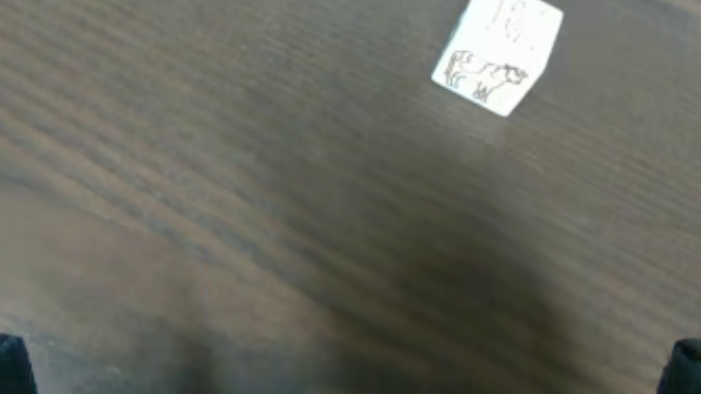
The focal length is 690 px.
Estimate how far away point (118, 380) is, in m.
0.17
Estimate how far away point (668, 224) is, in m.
0.23
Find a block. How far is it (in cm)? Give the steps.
Location: (495, 55)
Opposite edges: (457, 27), (542, 69)
Span in pixels = sqrt((542 - 457)**2 + (69 - 27)**2) = 95 px
Real span ~ 3.0 cm
Depth = focal length * real span / span in pixels = 690 * 3.0 / 95 = 21.8 cm
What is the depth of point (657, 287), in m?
0.22
